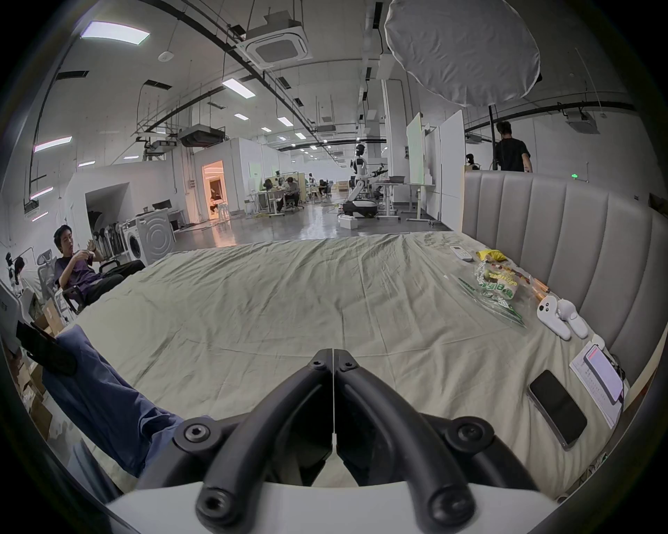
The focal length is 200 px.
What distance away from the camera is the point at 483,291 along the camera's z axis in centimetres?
41.6

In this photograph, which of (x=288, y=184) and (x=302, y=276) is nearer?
(x=302, y=276)

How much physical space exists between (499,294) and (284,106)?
25.858 ft

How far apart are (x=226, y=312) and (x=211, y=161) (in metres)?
7.91

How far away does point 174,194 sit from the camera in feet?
17.44

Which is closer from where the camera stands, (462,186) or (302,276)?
(302,276)

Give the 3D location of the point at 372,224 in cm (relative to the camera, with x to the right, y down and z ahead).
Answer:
(69.3, -77.3, 346.4)

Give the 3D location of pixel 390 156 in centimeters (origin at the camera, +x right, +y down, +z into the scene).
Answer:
(158.0, -312.4, 485.7)

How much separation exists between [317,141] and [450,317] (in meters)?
7.83

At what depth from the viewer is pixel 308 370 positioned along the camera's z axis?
3.27 inches

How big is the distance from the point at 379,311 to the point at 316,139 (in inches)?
310.14

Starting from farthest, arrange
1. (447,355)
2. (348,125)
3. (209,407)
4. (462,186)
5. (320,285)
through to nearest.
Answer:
(348,125), (462,186), (320,285), (447,355), (209,407)

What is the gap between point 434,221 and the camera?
3.24 metres

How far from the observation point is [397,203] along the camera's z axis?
5.05 metres

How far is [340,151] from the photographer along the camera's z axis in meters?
6.50

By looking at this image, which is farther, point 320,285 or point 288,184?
point 288,184

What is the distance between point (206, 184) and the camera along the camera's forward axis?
19.682 ft

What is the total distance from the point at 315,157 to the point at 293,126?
1.64 m

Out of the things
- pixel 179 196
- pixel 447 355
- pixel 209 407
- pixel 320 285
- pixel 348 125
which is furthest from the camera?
pixel 348 125

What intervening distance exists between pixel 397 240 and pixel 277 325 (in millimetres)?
700

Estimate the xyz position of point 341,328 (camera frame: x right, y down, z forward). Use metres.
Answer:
(0.015, 0.126, 0.392)

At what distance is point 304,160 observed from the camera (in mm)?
6700

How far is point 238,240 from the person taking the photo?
11.427ft
